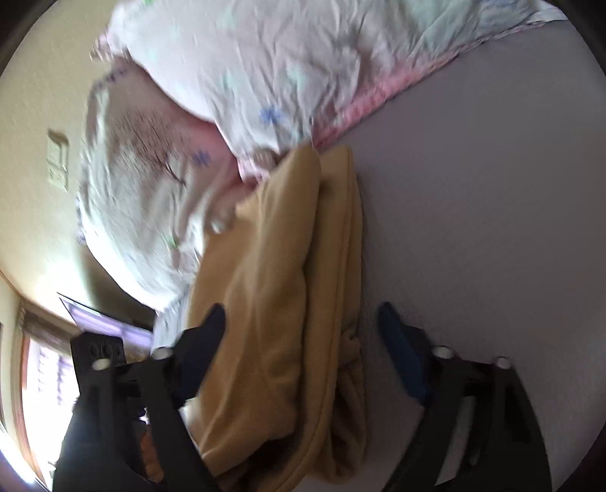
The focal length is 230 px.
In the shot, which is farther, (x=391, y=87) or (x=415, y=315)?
(x=391, y=87)

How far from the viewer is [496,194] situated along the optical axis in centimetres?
8.9

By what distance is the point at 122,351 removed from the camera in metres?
0.220

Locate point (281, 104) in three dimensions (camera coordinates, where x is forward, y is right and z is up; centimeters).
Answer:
(16.7, -1.6, 12.0)

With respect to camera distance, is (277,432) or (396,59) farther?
(396,59)

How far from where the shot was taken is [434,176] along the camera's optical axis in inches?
4.89

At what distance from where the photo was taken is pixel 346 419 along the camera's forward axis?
0.334 feet

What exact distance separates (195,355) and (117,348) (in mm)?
256

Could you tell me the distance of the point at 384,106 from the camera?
18.0 centimetres

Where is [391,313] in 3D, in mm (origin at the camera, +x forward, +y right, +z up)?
(97, 41, -30)

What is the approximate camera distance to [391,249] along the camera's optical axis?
0.436 ft

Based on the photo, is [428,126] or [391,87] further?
[391,87]

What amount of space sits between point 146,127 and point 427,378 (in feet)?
1.101

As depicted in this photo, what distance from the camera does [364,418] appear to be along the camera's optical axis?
0.328ft

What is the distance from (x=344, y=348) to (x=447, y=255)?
0.243 ft

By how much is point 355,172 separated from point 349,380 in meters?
0.154

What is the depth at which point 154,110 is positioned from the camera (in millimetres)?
205
